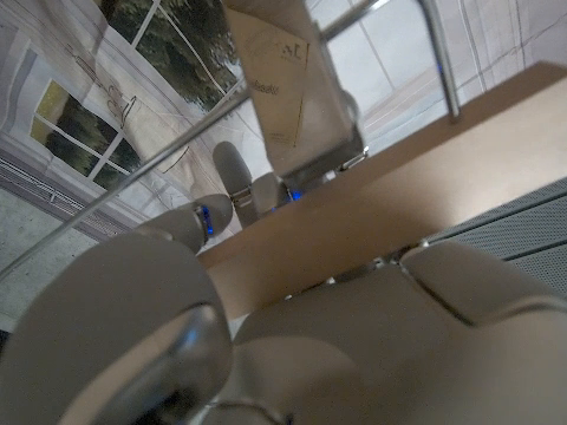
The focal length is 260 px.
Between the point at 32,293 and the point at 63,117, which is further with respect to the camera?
the point at 32,293

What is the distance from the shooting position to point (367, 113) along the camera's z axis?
0.41 m

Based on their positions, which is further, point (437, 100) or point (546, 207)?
point (546, 207)

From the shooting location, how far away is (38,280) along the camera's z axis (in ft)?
2.38

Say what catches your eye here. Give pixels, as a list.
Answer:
- bar (411, 165)

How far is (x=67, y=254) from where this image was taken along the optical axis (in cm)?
80.3

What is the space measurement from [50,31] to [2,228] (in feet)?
1.83

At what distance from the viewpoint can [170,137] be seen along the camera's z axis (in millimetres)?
484

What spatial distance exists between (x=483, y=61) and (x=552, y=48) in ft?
0.28

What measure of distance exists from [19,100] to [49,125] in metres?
0.05

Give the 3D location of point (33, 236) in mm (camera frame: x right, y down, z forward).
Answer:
(-704, 64, 751)

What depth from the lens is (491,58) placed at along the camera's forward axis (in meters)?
0.35

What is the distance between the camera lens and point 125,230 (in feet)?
2.39

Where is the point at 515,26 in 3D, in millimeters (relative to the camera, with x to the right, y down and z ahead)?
(292, -214, 331)

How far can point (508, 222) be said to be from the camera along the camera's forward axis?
1138mm

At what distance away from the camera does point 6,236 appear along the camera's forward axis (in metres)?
0.71

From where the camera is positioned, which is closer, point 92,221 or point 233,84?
point 233,84

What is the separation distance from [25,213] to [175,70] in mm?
702
